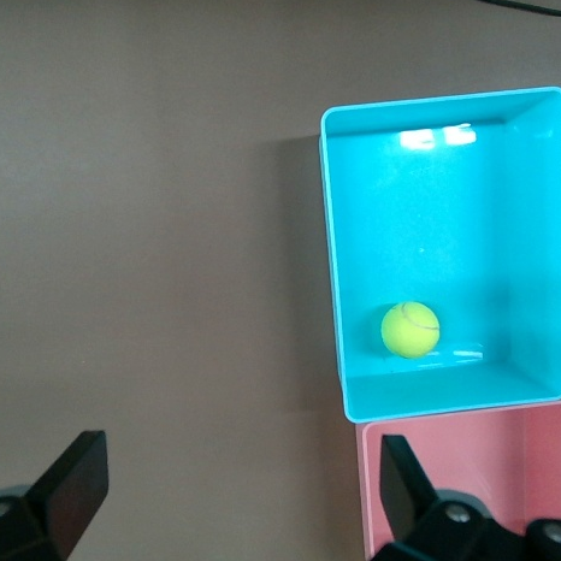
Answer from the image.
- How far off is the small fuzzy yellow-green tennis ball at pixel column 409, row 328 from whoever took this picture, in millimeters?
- 533mm.
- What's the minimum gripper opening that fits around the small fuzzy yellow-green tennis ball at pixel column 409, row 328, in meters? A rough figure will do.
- 0.07m.
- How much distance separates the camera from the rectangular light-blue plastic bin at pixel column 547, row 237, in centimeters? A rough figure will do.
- 50cm.
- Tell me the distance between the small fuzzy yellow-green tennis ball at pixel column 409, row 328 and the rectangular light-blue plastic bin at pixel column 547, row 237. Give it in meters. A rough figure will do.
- 0.17m.
